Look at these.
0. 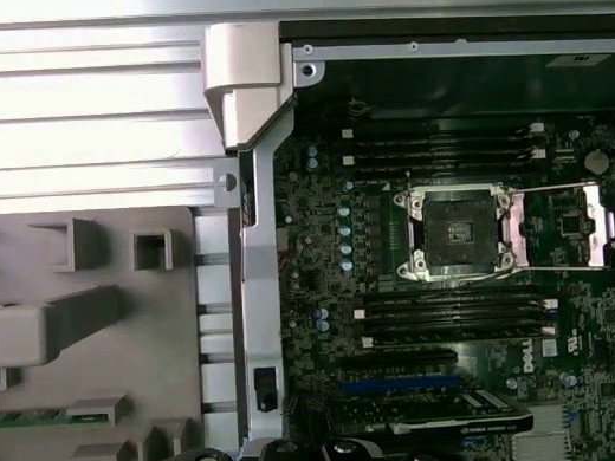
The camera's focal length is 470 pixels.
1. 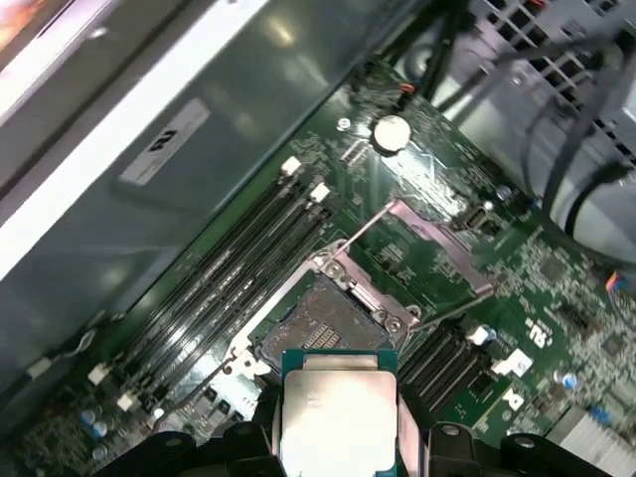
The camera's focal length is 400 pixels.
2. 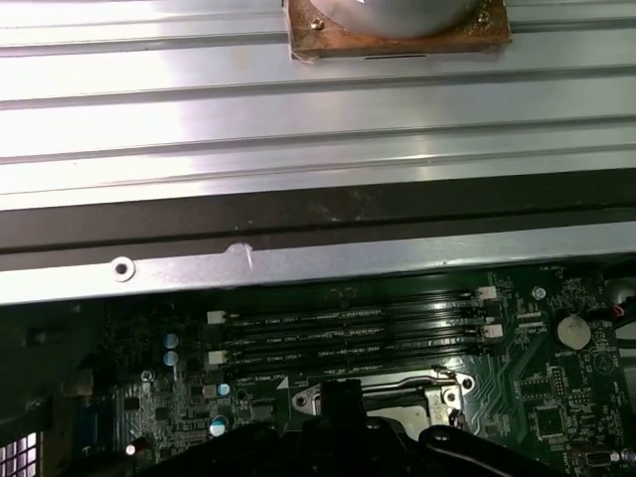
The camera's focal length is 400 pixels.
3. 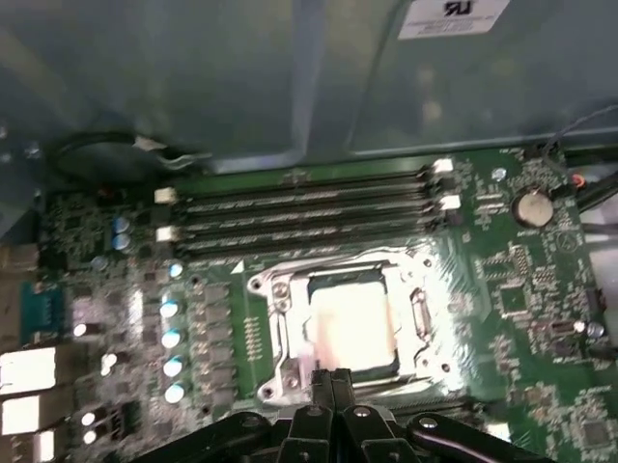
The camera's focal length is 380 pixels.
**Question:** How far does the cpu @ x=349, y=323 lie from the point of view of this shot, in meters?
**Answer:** Approximately 0.199 m

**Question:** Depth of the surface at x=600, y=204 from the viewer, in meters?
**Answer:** Approximately 0.242 m

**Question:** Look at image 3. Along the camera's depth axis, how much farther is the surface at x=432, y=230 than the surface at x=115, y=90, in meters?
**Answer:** Approximately 0.081 m

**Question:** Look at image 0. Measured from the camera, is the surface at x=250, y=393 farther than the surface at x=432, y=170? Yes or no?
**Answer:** No

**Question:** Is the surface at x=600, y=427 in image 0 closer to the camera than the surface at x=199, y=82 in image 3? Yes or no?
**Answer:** No

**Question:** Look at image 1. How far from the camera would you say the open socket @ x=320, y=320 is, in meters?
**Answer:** Approximately 0.221 m

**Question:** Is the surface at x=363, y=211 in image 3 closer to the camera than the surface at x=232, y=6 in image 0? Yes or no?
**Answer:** Yes

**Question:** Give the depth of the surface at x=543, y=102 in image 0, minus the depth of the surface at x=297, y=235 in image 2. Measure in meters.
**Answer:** 0.270 m

